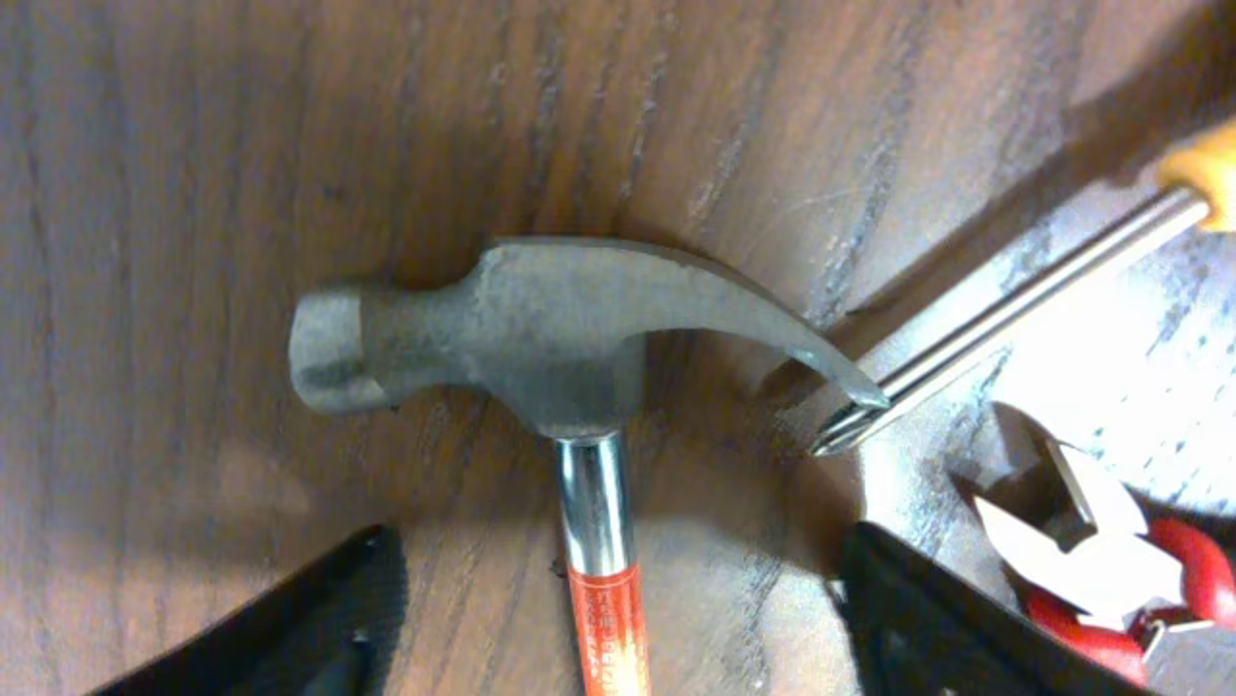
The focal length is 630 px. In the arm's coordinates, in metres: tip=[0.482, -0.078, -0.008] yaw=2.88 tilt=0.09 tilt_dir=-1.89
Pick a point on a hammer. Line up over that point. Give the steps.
Hammer: at (530, 331)
Where the gripper would land: (611, 575)
Error right in the picture ≈ -0.009 m
Error up in the picture ≈ 0.042 m
Picture right, in the arm's axes = (cos(yaw), sin(yaw)) = (cos(2.88), sin(2.88)) = (-0.966, 0.259)
Picture up, in the arm's axes = (-sin(yaw), cos(yaw)) = (-0.259, -0.966)
Move = error right × picture right + error up × picture up = -0.009 × (-0.966, 0.259) + 0.042 × (-0.259, -0.966) = (-0.002, -0.043) m
Goal = tip + move = (0.482, -0.078) + (-0.002, -0.043) = (0.480, -0.121) m
Distance to move = √((-0.002)² + (-0.043)²) = 0.043 m
Already lined up (within 0.02 m)? 0.043 ≥ 0.02, so no
